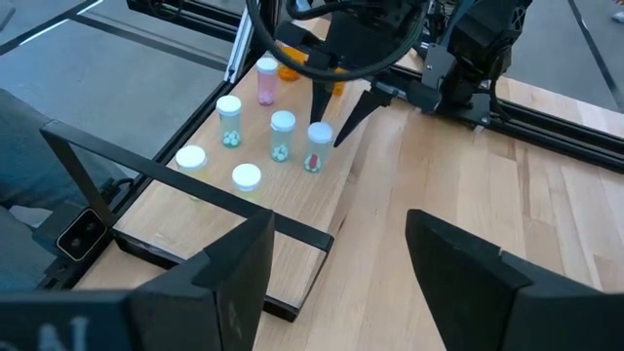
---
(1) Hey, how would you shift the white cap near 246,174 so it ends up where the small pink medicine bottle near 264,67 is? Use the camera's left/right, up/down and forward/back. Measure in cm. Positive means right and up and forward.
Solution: (0.1, 13.2, 10.2)
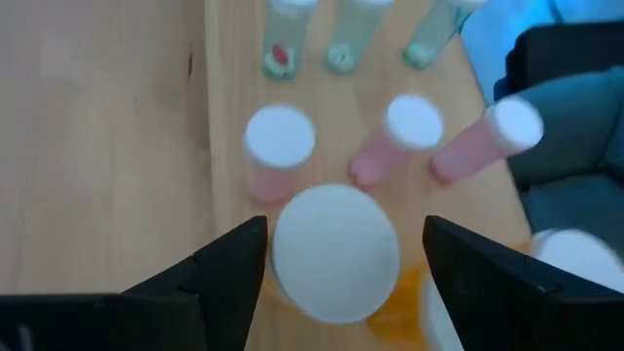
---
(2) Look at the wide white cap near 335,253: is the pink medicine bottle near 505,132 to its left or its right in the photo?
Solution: right
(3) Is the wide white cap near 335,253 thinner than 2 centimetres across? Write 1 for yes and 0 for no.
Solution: 0
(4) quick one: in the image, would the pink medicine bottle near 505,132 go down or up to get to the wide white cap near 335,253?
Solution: down
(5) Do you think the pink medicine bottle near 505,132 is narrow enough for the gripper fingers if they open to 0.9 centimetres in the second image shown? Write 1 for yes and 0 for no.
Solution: 0
